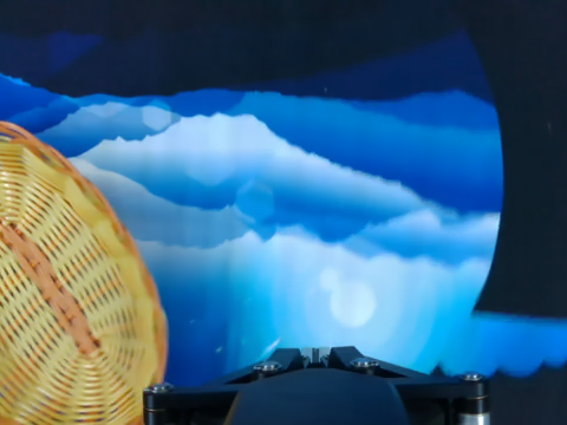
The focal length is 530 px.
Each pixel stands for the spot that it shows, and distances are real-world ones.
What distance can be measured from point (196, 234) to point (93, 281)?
2.71 inches

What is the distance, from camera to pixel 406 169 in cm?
32.9

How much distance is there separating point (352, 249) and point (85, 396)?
0.191 meters

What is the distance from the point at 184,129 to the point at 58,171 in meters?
0.077

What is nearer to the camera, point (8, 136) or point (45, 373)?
point (8, 136)

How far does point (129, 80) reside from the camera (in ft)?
1.120

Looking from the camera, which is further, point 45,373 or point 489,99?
point 45,373

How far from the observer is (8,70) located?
348mm

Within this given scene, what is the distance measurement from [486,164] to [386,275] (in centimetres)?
9.3

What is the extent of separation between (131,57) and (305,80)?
0.109 meters

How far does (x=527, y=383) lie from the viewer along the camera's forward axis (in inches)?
12.99

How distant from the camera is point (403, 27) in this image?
0.324 meters

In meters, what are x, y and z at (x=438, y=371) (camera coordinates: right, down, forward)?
(0.099, 0.102, 0.335)

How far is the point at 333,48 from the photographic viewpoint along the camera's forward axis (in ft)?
1.077

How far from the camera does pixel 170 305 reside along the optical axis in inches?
13.82

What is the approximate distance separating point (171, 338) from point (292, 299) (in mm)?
83

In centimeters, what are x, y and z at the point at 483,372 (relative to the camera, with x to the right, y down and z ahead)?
(12.8, 10.2, 33.2)

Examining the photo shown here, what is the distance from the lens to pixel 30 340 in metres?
0.348

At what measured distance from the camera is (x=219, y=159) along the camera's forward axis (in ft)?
1.113

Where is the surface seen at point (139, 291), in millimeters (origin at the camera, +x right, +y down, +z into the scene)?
(-85, 47, 325)
